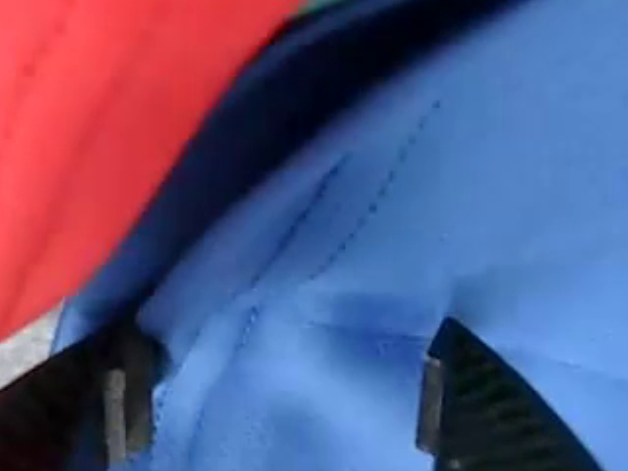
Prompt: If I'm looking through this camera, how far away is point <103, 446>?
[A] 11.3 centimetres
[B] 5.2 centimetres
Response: A

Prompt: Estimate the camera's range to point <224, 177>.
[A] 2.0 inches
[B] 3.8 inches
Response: B

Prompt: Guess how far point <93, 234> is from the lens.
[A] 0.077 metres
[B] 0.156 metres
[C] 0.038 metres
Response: A

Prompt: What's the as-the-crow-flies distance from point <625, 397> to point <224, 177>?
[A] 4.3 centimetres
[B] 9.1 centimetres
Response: B

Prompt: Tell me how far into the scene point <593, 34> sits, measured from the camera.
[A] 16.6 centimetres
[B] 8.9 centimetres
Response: B

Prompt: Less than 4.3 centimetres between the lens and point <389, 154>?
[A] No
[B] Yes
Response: A

